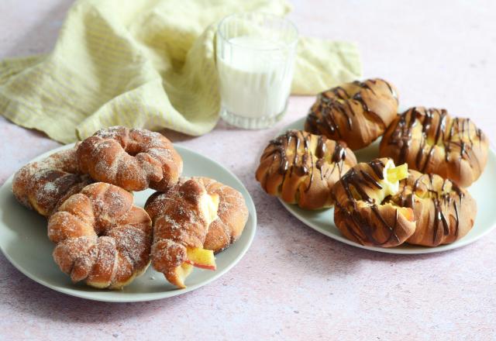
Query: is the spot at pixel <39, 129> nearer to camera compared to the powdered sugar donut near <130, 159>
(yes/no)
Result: No.
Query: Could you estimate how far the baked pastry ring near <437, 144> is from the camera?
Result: 81.8 cm.
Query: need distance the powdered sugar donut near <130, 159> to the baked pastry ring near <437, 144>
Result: 27.2 cm.
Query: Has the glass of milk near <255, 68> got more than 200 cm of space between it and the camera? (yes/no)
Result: No.
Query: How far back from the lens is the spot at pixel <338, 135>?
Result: 83.0 cm.
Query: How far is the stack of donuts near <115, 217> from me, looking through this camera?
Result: 69.3 cm.
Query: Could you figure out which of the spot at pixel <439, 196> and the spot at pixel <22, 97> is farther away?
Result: The spot at pixel <22, 97>.
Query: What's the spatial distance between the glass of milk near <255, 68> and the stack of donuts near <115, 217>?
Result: 25.0 cm.
